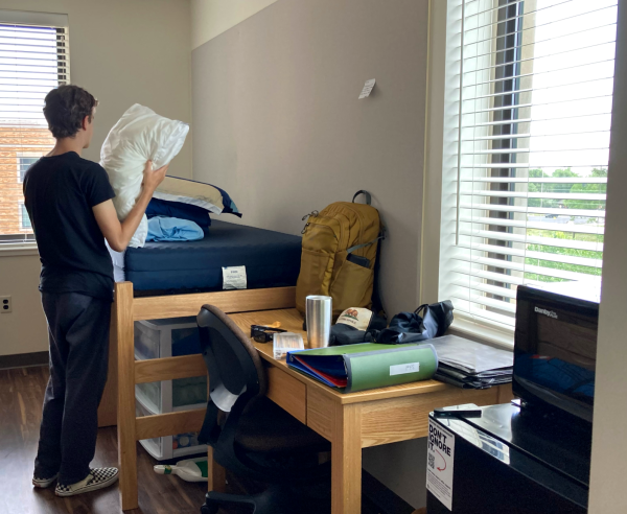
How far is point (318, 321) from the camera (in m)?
1.813
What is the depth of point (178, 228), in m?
2.576
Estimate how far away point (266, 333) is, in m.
1.985
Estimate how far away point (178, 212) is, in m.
2.766
